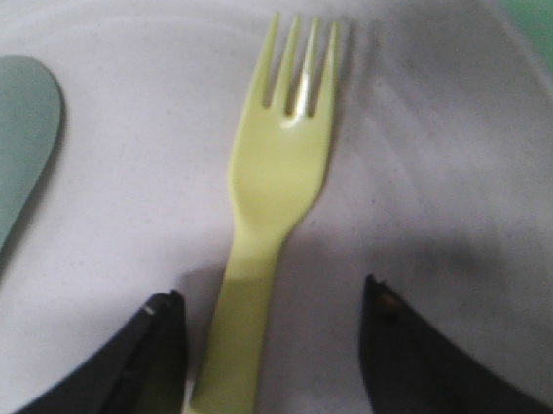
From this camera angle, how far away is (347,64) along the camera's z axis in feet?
0.434

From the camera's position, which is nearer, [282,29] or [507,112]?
[507,112]

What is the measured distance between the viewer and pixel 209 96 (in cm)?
13.8

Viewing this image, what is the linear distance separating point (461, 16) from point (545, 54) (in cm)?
4.0

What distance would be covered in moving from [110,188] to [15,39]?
53 mm

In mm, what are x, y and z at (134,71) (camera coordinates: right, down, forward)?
(-42, -40, 140)

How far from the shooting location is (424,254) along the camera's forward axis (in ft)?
0.428

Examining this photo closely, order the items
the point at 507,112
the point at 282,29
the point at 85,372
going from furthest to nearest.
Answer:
the point at 282,29, the point at 507,112, the point at 85,372

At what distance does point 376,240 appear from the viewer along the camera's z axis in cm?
13.4

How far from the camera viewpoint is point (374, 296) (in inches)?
4.26

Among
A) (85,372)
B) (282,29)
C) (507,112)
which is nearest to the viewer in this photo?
(85,372)

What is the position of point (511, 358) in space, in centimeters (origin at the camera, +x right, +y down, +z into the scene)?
(5.7, 3.7, 12.0)

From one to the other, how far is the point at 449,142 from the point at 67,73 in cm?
11.0

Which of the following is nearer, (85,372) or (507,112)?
(85,372)

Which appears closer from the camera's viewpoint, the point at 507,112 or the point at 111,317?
the point at 507,112

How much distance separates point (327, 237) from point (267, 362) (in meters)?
0.038

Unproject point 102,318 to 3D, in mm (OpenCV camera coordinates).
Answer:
(-50, 32, 138)

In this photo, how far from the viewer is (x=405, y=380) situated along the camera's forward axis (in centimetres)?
8.7

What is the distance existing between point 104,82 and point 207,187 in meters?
0.044

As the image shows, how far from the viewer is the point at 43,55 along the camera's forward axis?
14.1 cm

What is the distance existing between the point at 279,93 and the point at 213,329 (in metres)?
0.065

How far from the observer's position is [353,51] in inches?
5.13

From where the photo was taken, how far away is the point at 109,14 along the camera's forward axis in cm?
13.9
